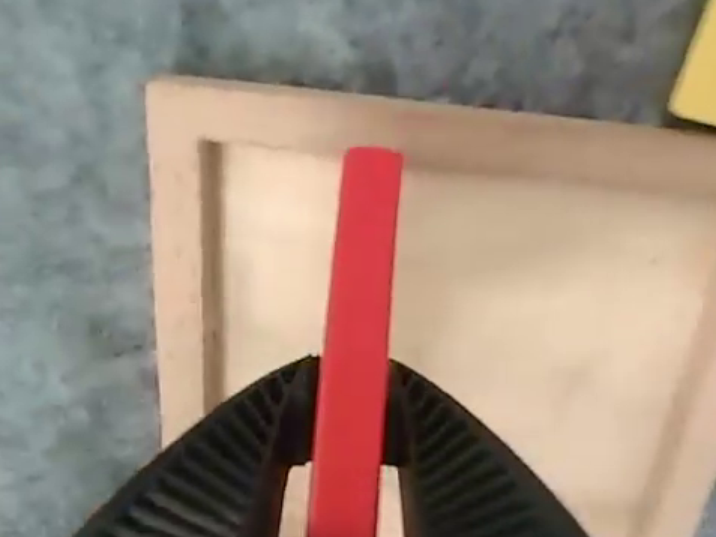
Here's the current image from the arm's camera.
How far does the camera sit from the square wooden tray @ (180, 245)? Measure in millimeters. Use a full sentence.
Looking through the camera, the square wooden tray @ (180, 245) is about 138mm away.
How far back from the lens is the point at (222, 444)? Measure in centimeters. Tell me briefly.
The depth of the point at (222, 444) is 9.9cm.
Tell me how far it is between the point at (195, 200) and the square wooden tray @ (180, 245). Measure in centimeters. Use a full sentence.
The actual distance between the point at (195, 200) and the square wooden tray @ (180, 245) is close to 1.1cm.
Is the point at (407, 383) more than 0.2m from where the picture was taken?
no
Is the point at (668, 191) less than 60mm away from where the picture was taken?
no
